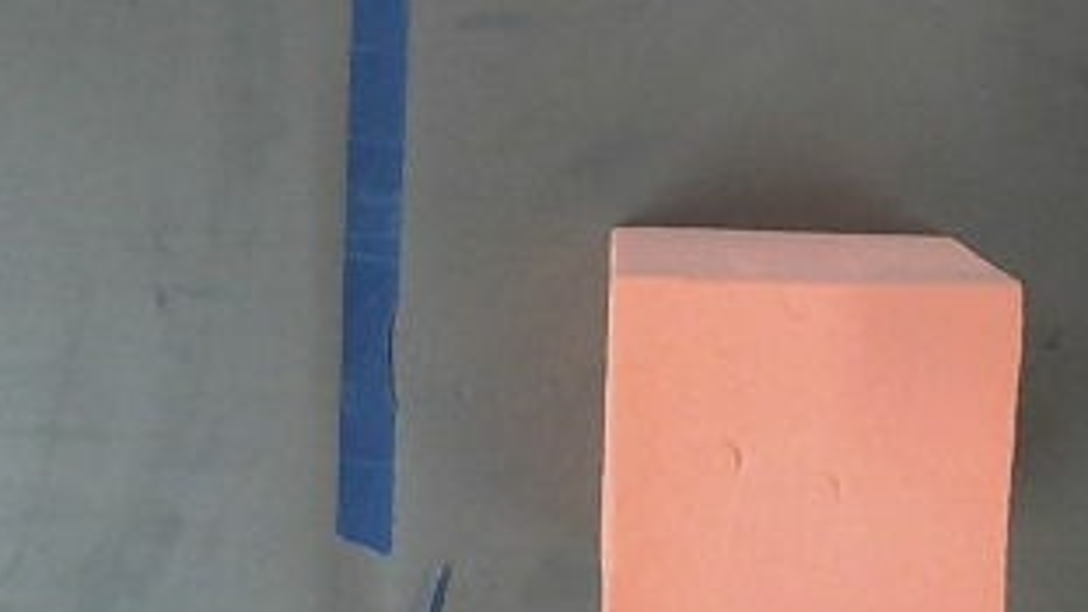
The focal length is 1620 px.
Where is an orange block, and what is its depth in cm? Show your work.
Pixel: (813, 389)
Endpoints: (608, 450), (1010, 461)
Size in the image = sqrt((1010 - 608)^2 + (461 - 450)^2) = 402 px
Real size: about 6.0 cm
Distance from the camera = focal length * real size / size in the image = 1620 * 6.0 / 402 = 24.2 cm
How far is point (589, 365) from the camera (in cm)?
29.6
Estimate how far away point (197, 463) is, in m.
0.292
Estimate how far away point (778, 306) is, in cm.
23.7
